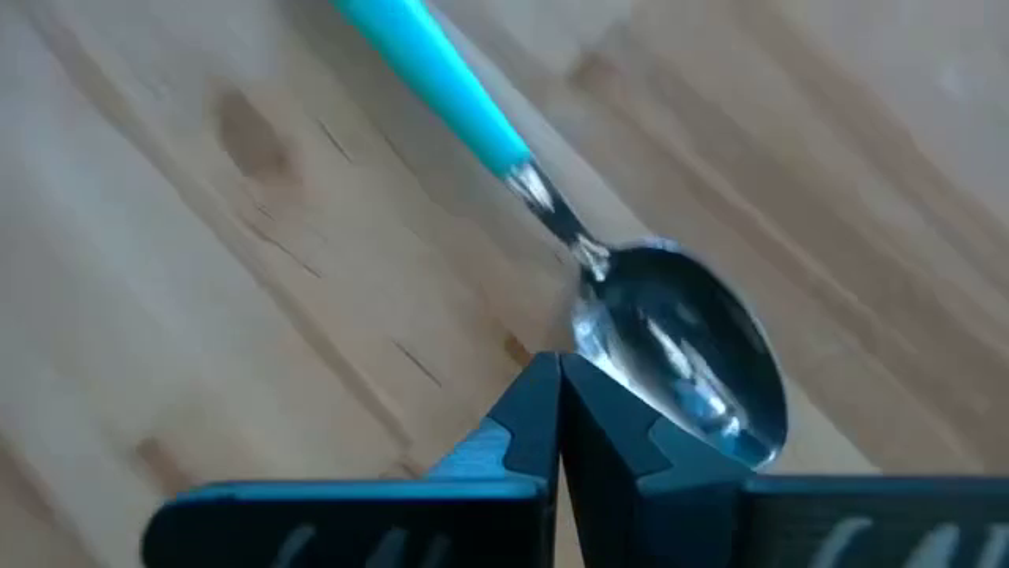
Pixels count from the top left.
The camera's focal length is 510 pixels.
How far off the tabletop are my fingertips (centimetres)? 2.6 cm
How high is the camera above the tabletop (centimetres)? 13.2 cm
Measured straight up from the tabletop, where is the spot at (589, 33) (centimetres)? 0.0 cm
